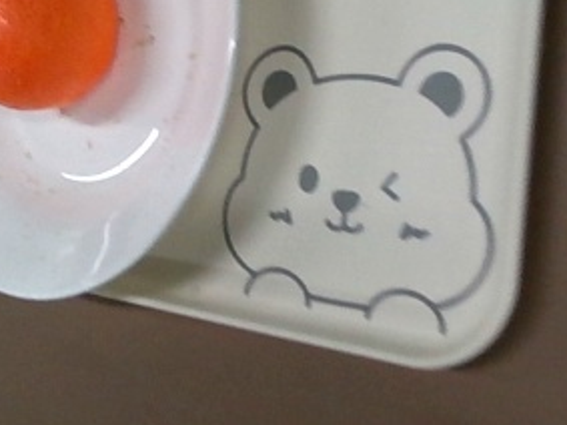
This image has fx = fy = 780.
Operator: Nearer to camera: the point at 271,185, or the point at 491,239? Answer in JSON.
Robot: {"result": "point at 491,239"}
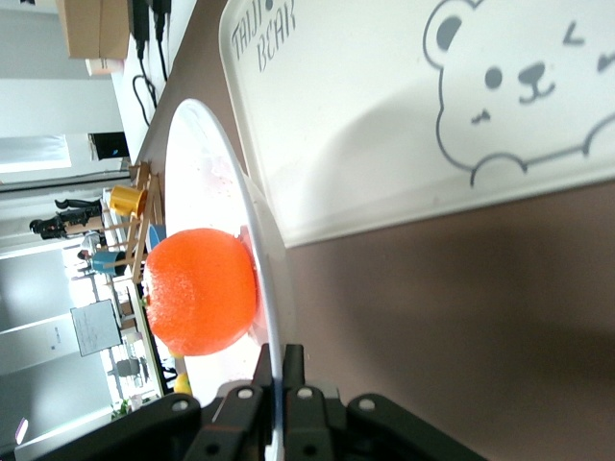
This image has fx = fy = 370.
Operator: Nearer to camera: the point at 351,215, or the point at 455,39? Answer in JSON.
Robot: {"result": "point at 455,39"}
